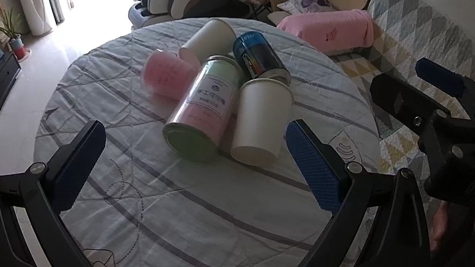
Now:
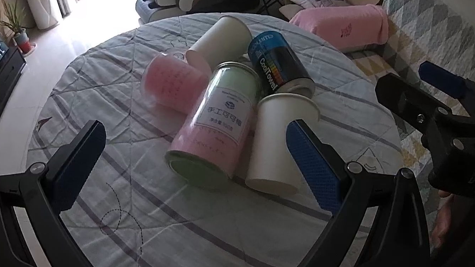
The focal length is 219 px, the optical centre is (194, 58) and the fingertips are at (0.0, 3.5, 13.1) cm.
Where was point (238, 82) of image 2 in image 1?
[222, 71]
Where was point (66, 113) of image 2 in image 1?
[72, 103]
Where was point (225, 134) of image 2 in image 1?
[212, 110]
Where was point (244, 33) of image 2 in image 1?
[229, 34]
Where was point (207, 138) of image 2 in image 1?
[197, 112]
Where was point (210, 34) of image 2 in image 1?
[199, 34]
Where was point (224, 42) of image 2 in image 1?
[211, 40]
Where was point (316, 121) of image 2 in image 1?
[290, 102]
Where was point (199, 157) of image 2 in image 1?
[191, 126]
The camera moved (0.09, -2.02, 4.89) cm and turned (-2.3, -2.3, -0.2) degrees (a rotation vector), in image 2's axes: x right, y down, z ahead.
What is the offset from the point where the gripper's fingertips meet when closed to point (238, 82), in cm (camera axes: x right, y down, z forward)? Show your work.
Match in image 1: (222, 71)
Lens distortion: small
With the camera's turn undone = (222, 71) rotated by (2.3, 2.3, 0.2) degrees = (231, 62)
Shift in y = 62 − 82 = -20 px
Pixels from centre = 62 − 58 = 4 px
Depth = (focal length × move down − pixels from centre × move ahead) / shift = (219 × (-2.02) − 4 × 4.89) / (-20) = (-442.38 − 19.56) / (-20) = -461.94 / (-20) = 23.1 cm
Right of the camera = (x − centre x) × depth / focal length = (238 − 194) × 23.1 / 219 = 4.6 cm
Down from the camera = (y − centre y) × depth / focal length = (82 − 58) × 23.1 / 219 = 2.5 cm
Offset = (right, down, depth) − fingertips = (4.6, 2.5, 23.1) − (0.0, 3.5, 13.1) = (4.6, -1.0, 10.0) cm
Between the fingers? no
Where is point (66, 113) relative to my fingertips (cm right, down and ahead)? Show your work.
Match in image 1: (72, 103)
Lens distortion: too large to triangulate
Depth ≈ 27.5 cm
Right of the camera ≈ -18.8 cm
Down from the camera ≈ 8.1 cm
Offset = (right, down, depth) − fingertips = (-18.8, 8.1, 27.5) − (0.0, 3.5, 13.1) = (-18.8, 4.6, 14.4) cm
Between the fingers? no
